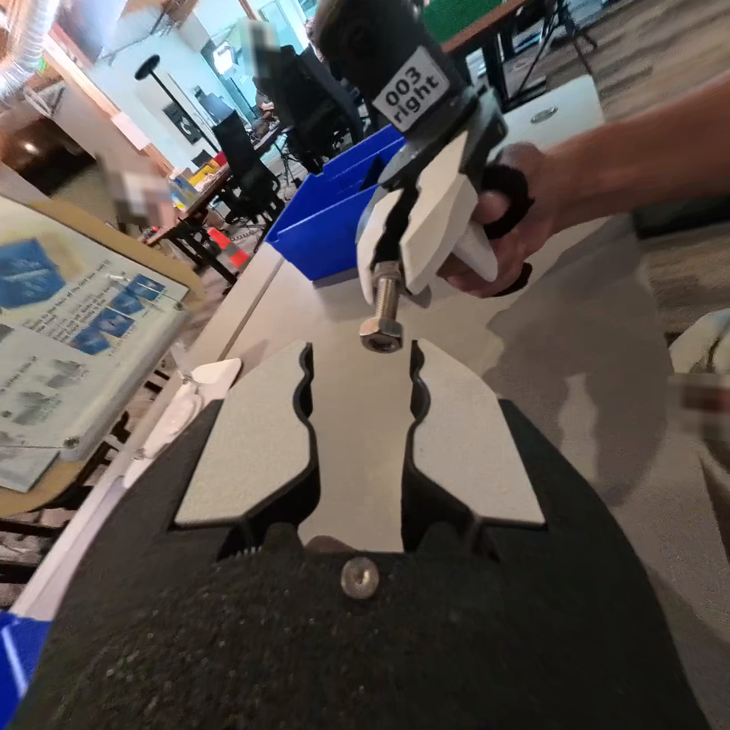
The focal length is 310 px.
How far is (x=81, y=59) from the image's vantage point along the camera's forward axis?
13.837 feet

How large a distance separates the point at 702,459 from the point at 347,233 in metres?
0.415

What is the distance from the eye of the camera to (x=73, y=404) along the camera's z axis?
12.96 inches

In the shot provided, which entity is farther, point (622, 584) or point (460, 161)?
point (460, 161)

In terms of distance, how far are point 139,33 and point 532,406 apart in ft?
25.163

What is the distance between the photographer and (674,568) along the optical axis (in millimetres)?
147

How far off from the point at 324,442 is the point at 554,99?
612 millimetres

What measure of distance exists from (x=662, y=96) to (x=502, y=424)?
236.6 centimetres

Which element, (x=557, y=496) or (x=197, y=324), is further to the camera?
(x=197, y=324)

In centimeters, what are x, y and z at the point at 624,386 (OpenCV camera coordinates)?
(17.1, 1.4, 20.3)

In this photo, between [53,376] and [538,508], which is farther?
[53,376]

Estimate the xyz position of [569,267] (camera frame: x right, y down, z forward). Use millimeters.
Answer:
(186, -89, 279)

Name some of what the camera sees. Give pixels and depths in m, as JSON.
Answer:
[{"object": "bolt", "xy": [385, 292], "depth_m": 0.128}, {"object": "grey bench", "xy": [513, 355], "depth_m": 0.257}, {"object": "nut", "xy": [381, 335], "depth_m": 0.118}]

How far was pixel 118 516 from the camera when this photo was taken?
61 mm

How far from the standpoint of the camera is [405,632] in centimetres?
4.3

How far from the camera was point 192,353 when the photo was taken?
25.76 inches

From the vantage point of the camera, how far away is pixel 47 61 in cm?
406.3

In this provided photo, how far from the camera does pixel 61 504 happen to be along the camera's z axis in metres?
1.316
